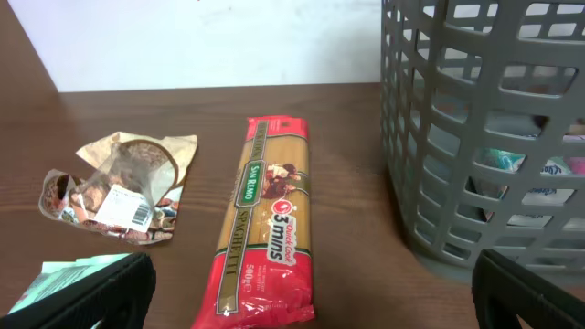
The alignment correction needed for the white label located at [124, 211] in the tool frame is 17.6 cm to the left and 10.6 cm down.
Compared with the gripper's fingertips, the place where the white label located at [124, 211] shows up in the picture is higher.
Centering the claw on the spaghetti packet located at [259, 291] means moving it 2.7 cm to the left and 11.3 cm down.
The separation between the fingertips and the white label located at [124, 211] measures 27.5 cm.
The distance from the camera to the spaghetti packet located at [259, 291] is 22.5 cm.
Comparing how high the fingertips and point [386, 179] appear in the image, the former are lower.
